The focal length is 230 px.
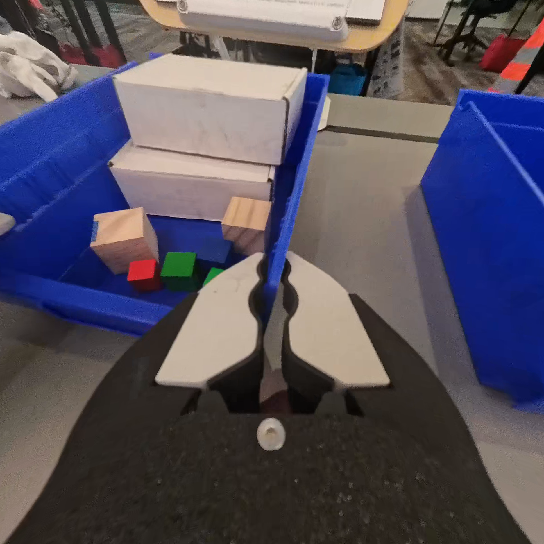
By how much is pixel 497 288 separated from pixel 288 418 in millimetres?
190

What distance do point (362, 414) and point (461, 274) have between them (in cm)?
21.2

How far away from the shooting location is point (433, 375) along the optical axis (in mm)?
64

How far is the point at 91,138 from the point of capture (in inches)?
8.72

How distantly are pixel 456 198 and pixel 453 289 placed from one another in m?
0.092

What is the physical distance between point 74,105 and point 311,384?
28.5 centimetres

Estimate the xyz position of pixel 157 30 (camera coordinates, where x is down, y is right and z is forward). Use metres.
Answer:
(-3.523, -1.675, 3.444)

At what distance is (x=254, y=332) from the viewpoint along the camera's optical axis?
0.254 feet

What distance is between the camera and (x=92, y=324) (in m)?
0.163

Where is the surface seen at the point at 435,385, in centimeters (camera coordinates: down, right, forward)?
(3.0, 4.4, 6.2)

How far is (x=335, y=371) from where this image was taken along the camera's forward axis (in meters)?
0.065

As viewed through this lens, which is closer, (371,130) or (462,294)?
(462,294)

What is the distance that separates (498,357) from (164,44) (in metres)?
4.430

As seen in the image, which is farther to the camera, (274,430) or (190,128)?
(190,128)

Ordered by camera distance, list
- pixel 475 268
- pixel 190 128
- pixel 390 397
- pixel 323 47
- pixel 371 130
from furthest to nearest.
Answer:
1. pixel 371 130
2. pixel 323 47
3. pixel 190 128
4. pixel 475 268
5. pixel 390 397

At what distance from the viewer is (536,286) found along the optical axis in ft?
0.443

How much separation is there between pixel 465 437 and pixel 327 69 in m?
2.387

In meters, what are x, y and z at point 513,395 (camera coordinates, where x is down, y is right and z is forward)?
(0.077, 0.151, 0.144)

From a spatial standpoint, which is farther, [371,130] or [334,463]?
[371,130]

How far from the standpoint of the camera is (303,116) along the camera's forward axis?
27.7 cm

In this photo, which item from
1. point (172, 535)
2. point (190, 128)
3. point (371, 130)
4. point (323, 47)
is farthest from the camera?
point (371, 130)

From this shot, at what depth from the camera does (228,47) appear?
7.050ft

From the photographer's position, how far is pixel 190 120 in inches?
8.16
